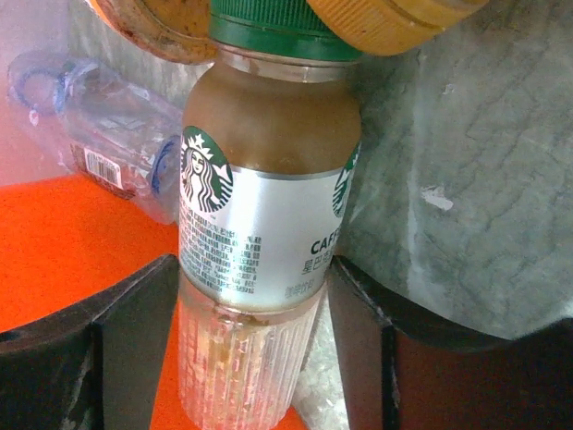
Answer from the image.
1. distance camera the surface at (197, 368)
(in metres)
0.144
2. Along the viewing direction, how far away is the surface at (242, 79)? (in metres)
0.094
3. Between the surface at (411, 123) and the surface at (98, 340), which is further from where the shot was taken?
surface at (411, 123)
